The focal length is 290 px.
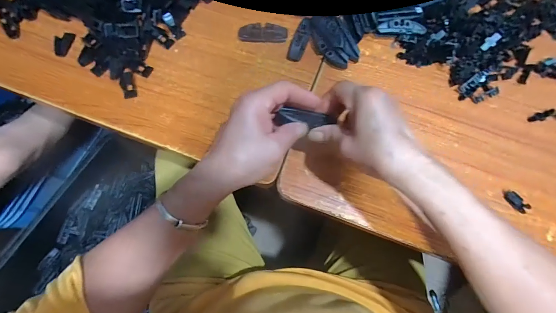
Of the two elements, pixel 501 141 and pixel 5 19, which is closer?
pixel 501 141

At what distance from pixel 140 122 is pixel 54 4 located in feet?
0.811

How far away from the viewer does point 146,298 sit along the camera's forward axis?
0.912 ft

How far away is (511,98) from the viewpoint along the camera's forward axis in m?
0.405

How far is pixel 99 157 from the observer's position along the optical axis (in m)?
0.716

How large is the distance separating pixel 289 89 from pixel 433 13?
11.64 inches

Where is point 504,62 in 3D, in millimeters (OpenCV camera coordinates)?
(326, -136, 415)

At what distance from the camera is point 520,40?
0.422 m

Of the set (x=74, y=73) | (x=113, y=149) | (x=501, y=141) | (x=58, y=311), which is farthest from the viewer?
(x=113, y=149)

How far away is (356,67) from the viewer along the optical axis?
421mm

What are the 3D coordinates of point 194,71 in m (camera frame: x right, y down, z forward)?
(-0.122, -0.124, 0.423)

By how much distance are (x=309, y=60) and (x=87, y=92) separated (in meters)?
0.326

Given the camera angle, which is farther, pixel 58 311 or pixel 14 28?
pixel 14 28

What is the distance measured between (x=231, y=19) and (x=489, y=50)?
0.382m

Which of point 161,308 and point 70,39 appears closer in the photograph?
point 161,308

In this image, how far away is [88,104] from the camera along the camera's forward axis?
0.413 meters

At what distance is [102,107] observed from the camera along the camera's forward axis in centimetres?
41.1

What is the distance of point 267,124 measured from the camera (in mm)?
277

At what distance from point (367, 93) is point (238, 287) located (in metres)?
0.291

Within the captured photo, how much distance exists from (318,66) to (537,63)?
31.6cm

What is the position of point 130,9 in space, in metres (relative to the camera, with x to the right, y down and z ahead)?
(-0.220, -0.219, 0.430)

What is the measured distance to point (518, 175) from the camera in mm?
374

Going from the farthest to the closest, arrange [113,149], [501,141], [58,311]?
[113,149] > [501,141] > [58,311]
